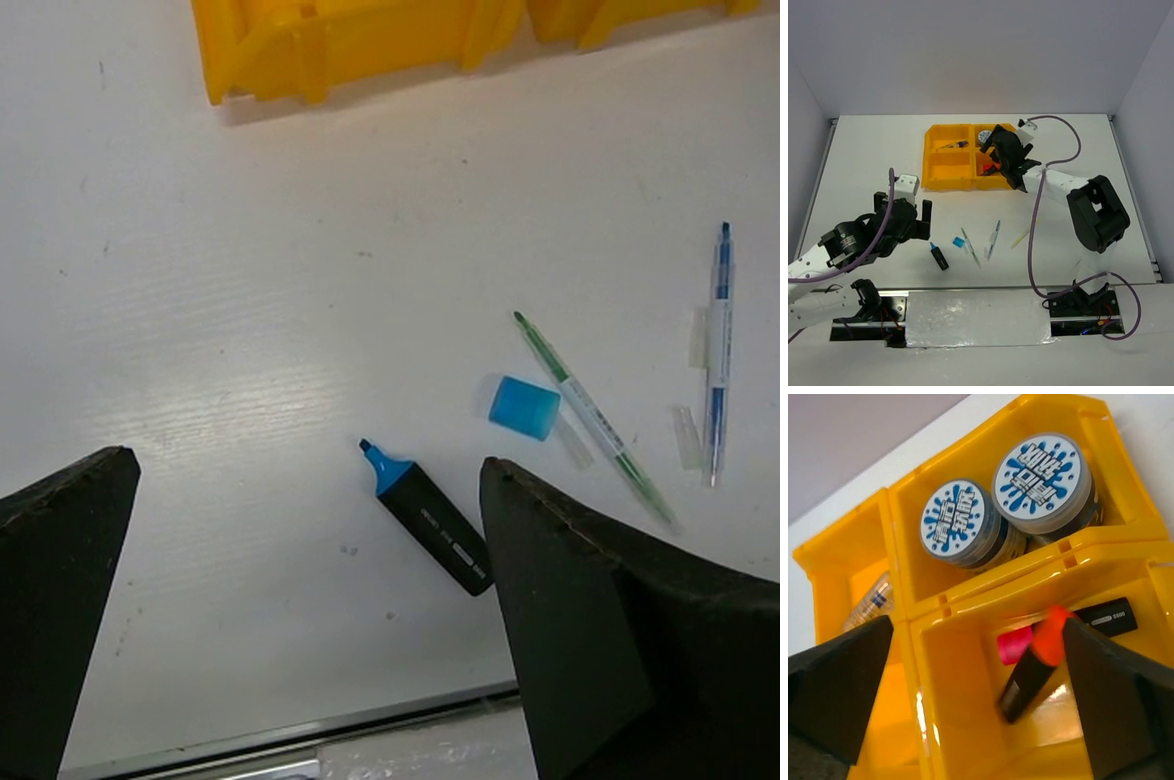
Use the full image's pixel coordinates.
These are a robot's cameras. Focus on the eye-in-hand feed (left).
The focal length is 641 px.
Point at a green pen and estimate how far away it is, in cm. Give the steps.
Position in the image: (595, 418)
Opposite edges: (514, 312), (668, 523)
Apparent span = sqrt((668 - 514)**2 + (523 - 312)**2) = 261 px
Actual span ~ 14.0 cm
Depth = focal length * actual span / apparent span = 641 * 14.0 / 261 = 34.4 cm
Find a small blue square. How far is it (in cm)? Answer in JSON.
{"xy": [526, 407], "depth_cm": 33.3}
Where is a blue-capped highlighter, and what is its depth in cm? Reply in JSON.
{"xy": [428, 515], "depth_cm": 32.6}
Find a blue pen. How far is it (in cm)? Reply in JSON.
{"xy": [718, 349], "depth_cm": 34.4}
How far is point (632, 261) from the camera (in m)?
0.350
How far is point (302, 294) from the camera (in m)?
0.350
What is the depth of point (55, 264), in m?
0.352
